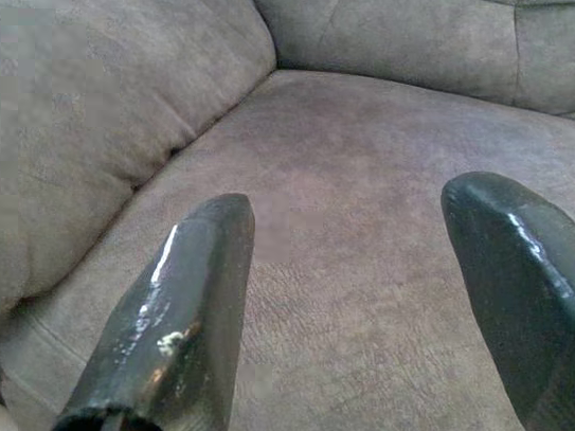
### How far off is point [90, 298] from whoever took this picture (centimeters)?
28.5 cm.

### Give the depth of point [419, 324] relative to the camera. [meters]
0.269 m.

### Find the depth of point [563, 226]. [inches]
2.7 in.

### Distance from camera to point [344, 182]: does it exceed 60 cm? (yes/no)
No.

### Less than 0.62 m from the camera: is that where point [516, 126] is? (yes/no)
Yes.

